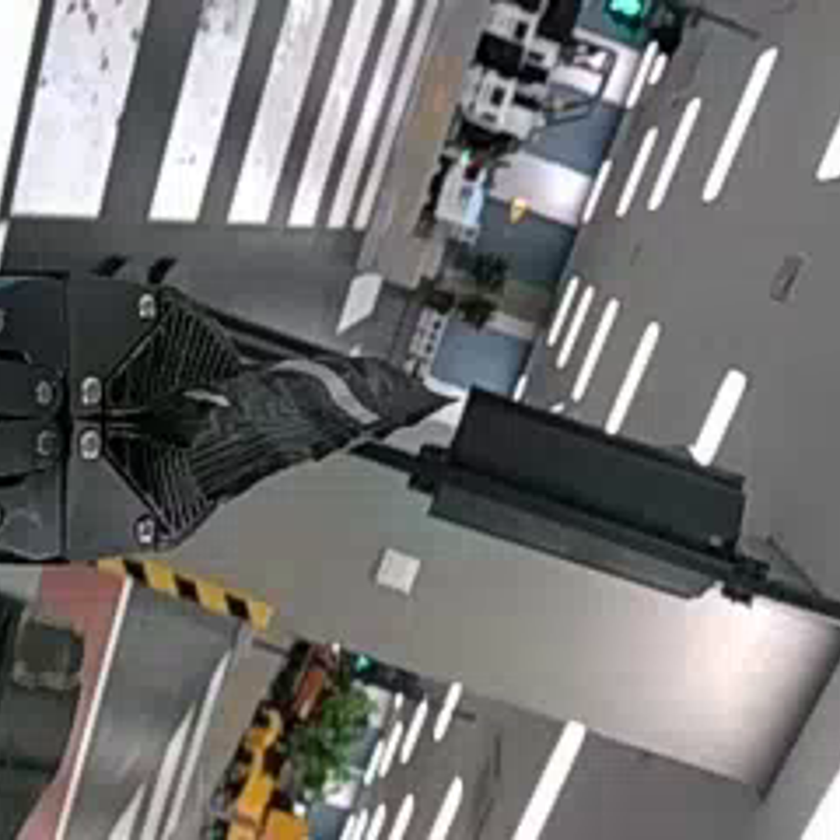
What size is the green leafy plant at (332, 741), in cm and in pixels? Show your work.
Physical span: about 121.8 cm
Edge pixels: (298, 779), (369, 702)
Apparent span = sqrt((369 - 298)^2 + (779 - 702)^2) = 105 px
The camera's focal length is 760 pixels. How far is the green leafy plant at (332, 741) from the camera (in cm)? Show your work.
Distance from the camera = focal length * physical span / apparent span = 760 * 121.8 / 105 = 881.6 cm
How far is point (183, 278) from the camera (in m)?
2.827
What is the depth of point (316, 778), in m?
9.267
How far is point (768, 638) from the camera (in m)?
2.511
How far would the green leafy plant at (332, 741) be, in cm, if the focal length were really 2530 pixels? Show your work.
Distance from the camera = focal length * physical span / apparent span = 2530 * 121.8 / 105 = 2934.8 cm
